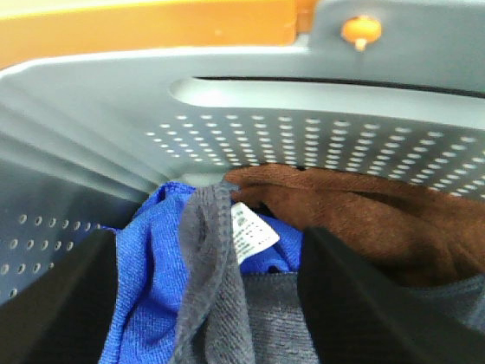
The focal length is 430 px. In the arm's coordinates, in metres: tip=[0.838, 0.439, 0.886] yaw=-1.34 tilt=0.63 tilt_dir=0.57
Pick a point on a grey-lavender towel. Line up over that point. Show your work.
Grey-lavender towel: pixel (216, 322)
Where the gripper would land: (220, 256)
Error right in the picture ≈ -0.002 m
Error up in the picture ≈ -0.022 m
Picture right, in the arm's axes = (cos(yaw), sin(yaw)) = (cos(-1.34), sin(-1.34)) = (0.229, -0.973)
Picture up, in the arm's axes = (-sin(yaw), cos(yaw)) = (0.973, 0.229)
Move = error right · picture right + error up · picture up = -0.002 · (0.229, -0.973) + (-0.022) · (0.973, 0.229) = (-0.022, -0.003) m
Target = tip + move = (0.838, 0.439) + (-0.022, -0.003) = (0.816, 0.436) m
Distance to move = √((-0.022)² + (-0.003)²) = 0.022 m
Lined up before the move (within 0.02 m)? 0.022 ≥ 0.02, so no
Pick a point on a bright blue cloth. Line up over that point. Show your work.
Bright blue cloth: pixel (148, 279)
Where the gripper would land: (220, 256)
Error right in the picture ≈ -0.038 m
Error up in the picture ≈ -0.010 m
Picture right, in the arm's axes = (cos(yaw), sin(yaw)) = (cos(-1.34), sin(-1.34)) = (0.229, -0.973)
Picture up, in the arm's axes = (-sin(yaw), cos(yaw)) = (0.973, 0.229)
Move = error right · picture right + error up · picture up = -0.038 · (0.229, -0.973) + (-0.010) · (0.973, 0.229) = (-0.018, 0.035) m
Target = tip + move = (0.838, 0.439) + (-0.018, 0.035) = (0.820, 0.474) m
Distance to move = √((-0.018)² + 0.035²) = 0.039 m
Lined up before the move (within 0.02 m)? 0.039 ≥ 0.02, so no
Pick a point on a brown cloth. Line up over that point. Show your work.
Brown cloth: pixel (364, 218)
Where the gripper would land: (220, 256)
Error right in the picture ≈ 0.057 m
Error up in the picture ≈ 0.018 m
Picture right, in the arm's axes = (cos(yaw), sin(yaw)) = (cos(-1.34), sin(-1.34)) = (0.229, -0.973)
Picture up, in the arm's axes = (-sin(yaw), cos(yaw)) = (0.973, 0.229)
Move = error right · picture right + error up · picture up = 0.057 · (0.229, -0.973) + 0.018 · (0.973, 0.229) = (0.031, -0.051) m
Target = tip + move = (0.838, 0.439) + (0.031, -0.051) = (0.869, 0.388) m
Distance to move = √(0.031² + (-0.051)²) = 0.060 m
Lined up before the move (within 0.02 m)? 0.060 ≥ 0.02, so no
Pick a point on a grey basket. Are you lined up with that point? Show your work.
Grey basket: pixel (61, 131)
Where the gripper would land: (220, 256)
Error right in the picture ≈ -0.062 m
Error up in the picture ≈ 0.046 m
Picture right, in the arm's axes = (cos(yaw), sin(yaw)) = (cos(-1.34), sin(-1.34)) = (0.229, -0.973)
Picture up, in the arm's axes = (-sin(yaw), cos(yaw)) = (0.973, 0.229)
Move = error right · picture right + error up · picture up = -0.062 · (0.229, -0.973) + 0.046 · (0.973, 0.229) = (0.031, 0.071) m
Target = tip + move = (0.838, 0.439) + (0.031, 0.071) = (0.869, 0.510) m
Distance to move = √(0.031² + 0.071²) = 0.077 m
Lined up (within 0.02 m)? 0.077 ≥ 0.02, so no
